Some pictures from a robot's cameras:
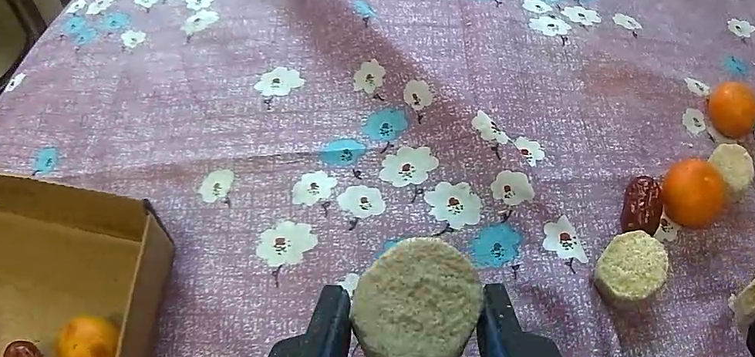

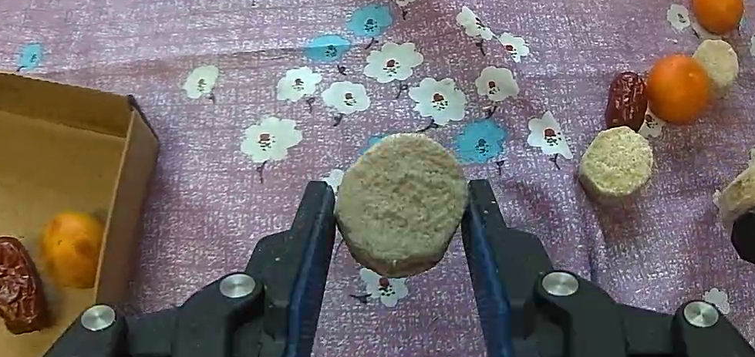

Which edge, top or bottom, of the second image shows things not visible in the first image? bottom
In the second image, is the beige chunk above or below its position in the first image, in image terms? above
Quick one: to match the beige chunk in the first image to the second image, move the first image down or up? up
